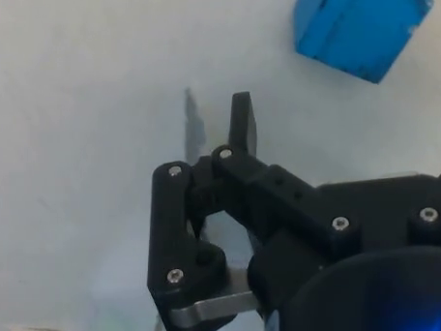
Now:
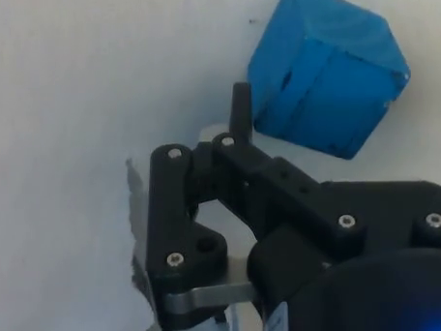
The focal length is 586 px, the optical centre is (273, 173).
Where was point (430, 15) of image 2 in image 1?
out of view
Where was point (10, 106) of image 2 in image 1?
[94, 32]
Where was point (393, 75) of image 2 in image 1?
[417, 1]
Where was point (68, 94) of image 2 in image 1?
[142, 23]
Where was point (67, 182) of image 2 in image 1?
[135, 107]
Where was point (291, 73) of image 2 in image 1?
out of view
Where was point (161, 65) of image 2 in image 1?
[220, 0]
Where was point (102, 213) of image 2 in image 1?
[163, 139]
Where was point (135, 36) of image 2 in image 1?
out of view
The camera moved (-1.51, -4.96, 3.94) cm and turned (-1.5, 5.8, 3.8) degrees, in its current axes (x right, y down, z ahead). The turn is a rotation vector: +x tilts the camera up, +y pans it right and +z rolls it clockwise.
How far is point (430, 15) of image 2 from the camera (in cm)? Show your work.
In image 1: out of view, so can't triangulate
Depth by eye: about 27.4 cm
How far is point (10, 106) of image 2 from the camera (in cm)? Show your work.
In image 1: (94, 32)
Lens distortion: small
With the camera's turn undone = (94, 32) rotated by (1.5, -5.8, -3.8) degrees = (15, 25)
Shift in y = 25 - 106 = -81 px
Pixels from centre = 25 - 173 = -148 px
Depth = (focal length * move down - pixels from centre * move ahead) / shift = (586 * (-4.96) - (-148) * 3.94) / (-81) = (-2906.56 - (-583.12)) / (-81) = -2323.44 / (-81) = 28.7 cm
